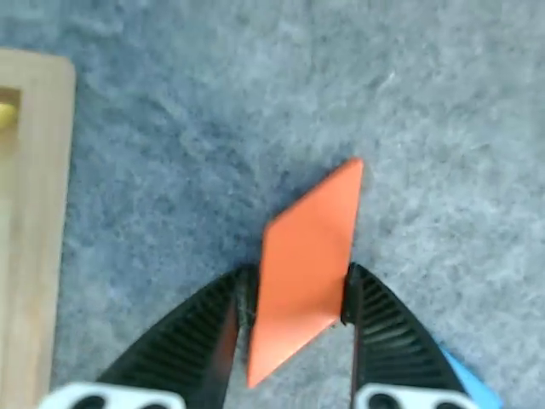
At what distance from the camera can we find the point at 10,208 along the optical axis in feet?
0.35

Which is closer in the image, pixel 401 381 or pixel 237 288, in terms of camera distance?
pixel 401 381

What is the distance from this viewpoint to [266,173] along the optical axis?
11.5 centimetres

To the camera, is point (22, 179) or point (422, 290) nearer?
point (22, 179)

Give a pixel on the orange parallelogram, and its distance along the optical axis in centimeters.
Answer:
(314,231), 10.9 centimeters

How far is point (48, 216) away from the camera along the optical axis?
0.10 m

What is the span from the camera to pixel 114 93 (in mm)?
109

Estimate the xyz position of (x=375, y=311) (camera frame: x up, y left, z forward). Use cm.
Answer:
(-2.7, -2.4, 9.8)

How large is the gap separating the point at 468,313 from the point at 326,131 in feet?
0.25

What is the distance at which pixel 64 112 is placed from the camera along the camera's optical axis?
104 millimetres

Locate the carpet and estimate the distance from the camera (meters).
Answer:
[171,128], 0.111 meters

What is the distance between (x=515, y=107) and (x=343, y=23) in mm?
60

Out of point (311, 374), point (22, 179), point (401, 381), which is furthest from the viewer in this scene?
point (311, 374)

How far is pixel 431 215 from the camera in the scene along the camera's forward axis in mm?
121

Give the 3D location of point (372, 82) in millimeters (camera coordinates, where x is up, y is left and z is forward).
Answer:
(37, -27, 116)

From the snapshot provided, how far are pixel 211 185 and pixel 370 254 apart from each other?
0.05 m

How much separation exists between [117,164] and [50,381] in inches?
2.68

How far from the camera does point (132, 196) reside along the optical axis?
0.11m

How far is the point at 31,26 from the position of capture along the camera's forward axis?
10.6 centimetres
